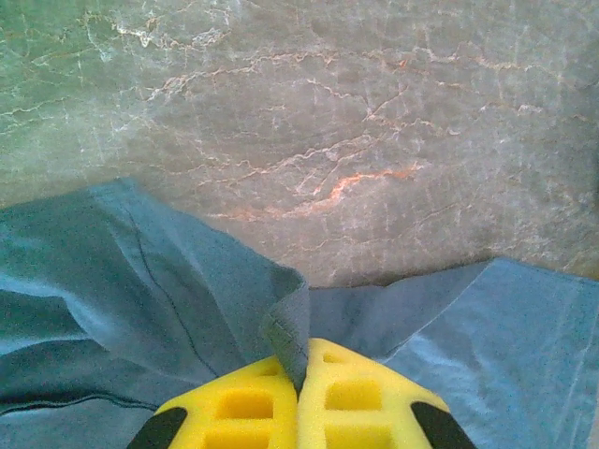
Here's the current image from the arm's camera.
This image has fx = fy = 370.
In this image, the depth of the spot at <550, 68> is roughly 14 inches.
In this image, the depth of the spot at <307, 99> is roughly 10 inches.
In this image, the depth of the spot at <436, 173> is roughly 12 inches.
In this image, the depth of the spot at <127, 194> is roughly 9 inches.
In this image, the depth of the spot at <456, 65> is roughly 12 inches.
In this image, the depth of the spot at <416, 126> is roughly 12 inches.
